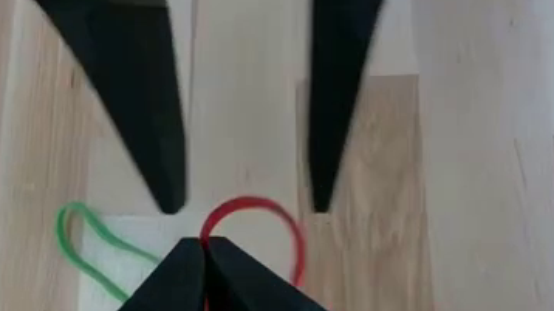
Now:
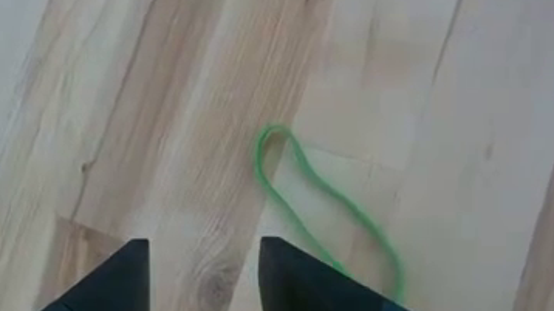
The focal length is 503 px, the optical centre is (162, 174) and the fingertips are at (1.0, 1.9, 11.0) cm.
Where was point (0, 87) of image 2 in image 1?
out of view
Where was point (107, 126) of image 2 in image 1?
out of view
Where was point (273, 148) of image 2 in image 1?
[75, 224]
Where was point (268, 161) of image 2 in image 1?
[73, 237]
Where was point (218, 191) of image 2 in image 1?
[38, 277]
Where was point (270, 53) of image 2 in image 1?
[52, 142]
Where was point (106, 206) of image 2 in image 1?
out of view
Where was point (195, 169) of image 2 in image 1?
[14, 262]
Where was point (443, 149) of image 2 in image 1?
[211, 186]
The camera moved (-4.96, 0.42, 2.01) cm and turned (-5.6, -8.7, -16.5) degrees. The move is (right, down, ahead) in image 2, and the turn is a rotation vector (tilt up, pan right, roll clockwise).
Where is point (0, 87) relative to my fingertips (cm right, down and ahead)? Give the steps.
Match in image 1: out of view, so can't triangulate
Depth by eye ≈ 24.4 cm
Right of the camera = (x - centre x) · depth / focal length = (0 - 162) · 24.4 / 503 = -7.9 cm
Down from the camera = (y - centre y) · depth / focal length = (87 - 174) · 24.4 / 503 = -4.2 cm
Offset = (right, down, depth) - fingertips = (-7.9, -4.2, 24.4) - (1.0, 1.9, 11.0) = (-8.9, -6.1, 13.4) cm
Between the fingers? no
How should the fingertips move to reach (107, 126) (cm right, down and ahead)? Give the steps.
Match in image 1: out of view, so can't triangulate
Depth by eye ≈ 22.2 cm
Right of the camera = (x - centre x) · depth / focal length = (107 - 162) · 22.2 / 503 = -2.4 cm
Down from the camera = (y - centre y) · depth / focal length = (126 - 174) · 22.2 / 503 = -2.1 cm
Offset = (right, down, depth) - fingertips = (-2.4, -2.1, 22.2) - (1.0, 1.9, 11.0) = (-3.4, -4.0, 11.2) cm
Between the fingers? no
